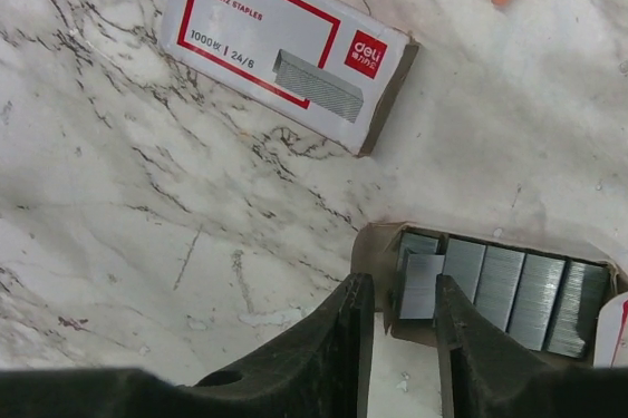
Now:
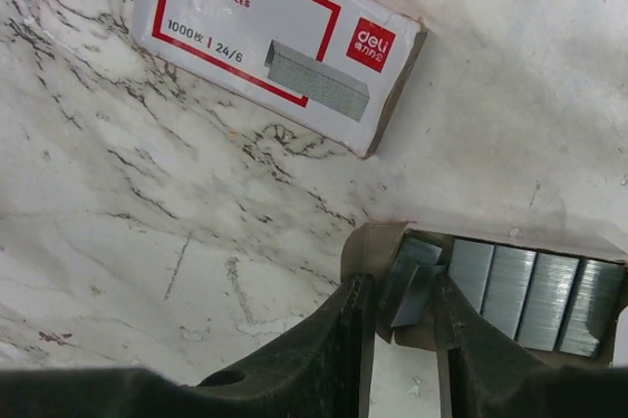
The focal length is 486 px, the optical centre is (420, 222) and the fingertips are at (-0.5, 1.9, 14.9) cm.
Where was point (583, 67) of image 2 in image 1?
[560, 80]
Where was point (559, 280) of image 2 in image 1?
[547, 280]
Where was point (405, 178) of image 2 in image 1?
[397, 179]
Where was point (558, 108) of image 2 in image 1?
[537, 117]
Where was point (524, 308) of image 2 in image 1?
[513, 307]
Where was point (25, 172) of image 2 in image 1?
[58, 166]
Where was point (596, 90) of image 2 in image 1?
[571, 101]
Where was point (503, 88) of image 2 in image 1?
[487, 98]
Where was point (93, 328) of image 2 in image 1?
[107, 314]
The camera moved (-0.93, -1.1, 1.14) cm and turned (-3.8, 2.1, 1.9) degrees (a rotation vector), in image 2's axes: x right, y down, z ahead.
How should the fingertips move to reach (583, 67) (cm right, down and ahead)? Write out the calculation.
In image 1: (560, 80)
Lens distortion: small
Corrected for the turn = (560, 80) rotated by (3.8, -2.1, -1.9) degrees = (538, 41)
Disparity in x = 538 - 583 = -45 px
Pixels from centre = 538 - 420 = 118 px
Depth = (focal length * move right - pixels from centre * move ahead) / disparity = (486 * (-0.93) - 118 * 1.14) / (-45) = (-451.98 - 134.52) / (-45) = -586.5 / (-45) = 13.0 cm
Right of the camera = (x - centre x) * depth / focal length = (583 - 420) * 13.0 / 486 = 4.4 cm
Down from the camera = (y - centre y) * depth / focal length = (67 - 222) * 13.0 / 486 = -4.1 cm
Offset = (right, down, depth) - fingertips = (4.4, -4.1, 13.0) - (-0.5, 1.9, 14.9) = (4.9, -6.0, -1.9) cm
Between the fingers? no
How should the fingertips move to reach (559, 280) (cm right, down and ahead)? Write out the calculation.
In image 1: (547, 280)
Lens distortion: small
Corrected for the turn = (547, 280) rotated by (3.8, -2.1, -1.9) degrees = (529, 243)
Disparity in y = 243 - 280 = -37 px
Pixels from centre = 243 - 222 = 21 px
Depth = (focal length * move down - pixels from centre * move ahead) / disparity = (486 * (-1.1) - 21 * 1.14) / (-37) = (-534.6 - 23.94) / (-37) = -558.54 / (-37) = 15.1 cm
Right of the camera = (x - centre x) * depth / focal length = (559 - 420) * 15.1 / 486 = 4.3 cm
Down from the camera = (y - centre y) * depth / focal length = (280 - 222) * 15.1 / 486 = 1.8 cm
Offset = (right, down, depth) - fingertips = (4.3, 1.8, 15.1) - (-0.5, 1.9, 14.9) = (4.8, -0.1, 0.2) cm
Between the fingers? maybe
